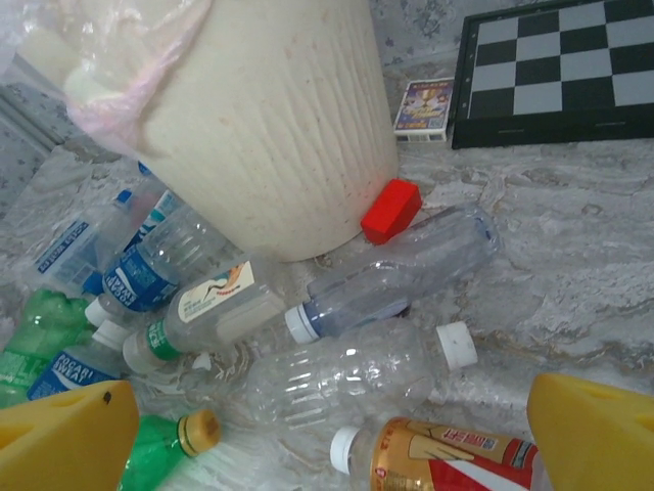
Prompt: Viewed upside down, would the red-and-orange labelled bottle at (401, 454) look higher in the photo than the red block at (399, 204)?
Response: Yes

Prompt: Slicing the image top to bottom at a point between the red-and-orange labelled bottle at (401, 454) and the green bottle at (55, 324), would the green bottle at (55, 324) be in the left or right half?
Response: Left

Prompt: Rebuilding this photo as paper cutout layers, should the red-and-orange labelled bottle at (401, 454) be placed behind the green bottle at (55, 324)?
Response: No

Prompt: Suppose the lens is sharp at the distance of the green bottle at (55, 324). Is the red-and-orange labelled bottle at (401, 454) blurry from being in front of the focus or behind the focus?
Response: In front of the focus

Prompt: Which side of the green bottle at (55, 324) is its near side to the gripper, right or left, as the camera sees it?
Response: Right

